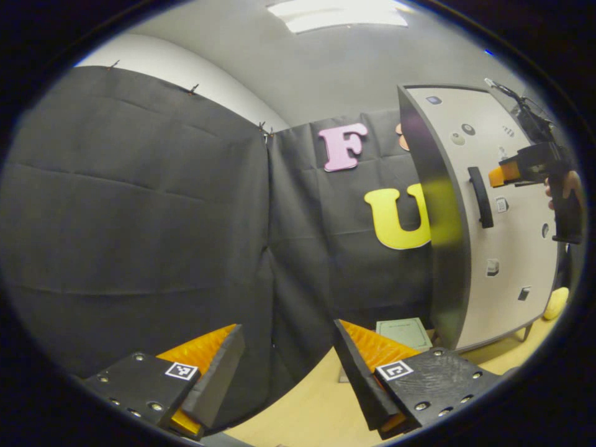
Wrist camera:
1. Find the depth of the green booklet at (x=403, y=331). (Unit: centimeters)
about 52.3 centimeters
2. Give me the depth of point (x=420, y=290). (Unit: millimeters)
about 750 millimeters
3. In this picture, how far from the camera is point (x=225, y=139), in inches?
about 36.8 inches
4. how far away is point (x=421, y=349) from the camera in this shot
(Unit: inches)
about 14.9 inches
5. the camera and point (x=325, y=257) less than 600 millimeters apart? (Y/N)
N
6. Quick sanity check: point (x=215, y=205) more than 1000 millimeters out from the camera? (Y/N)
N
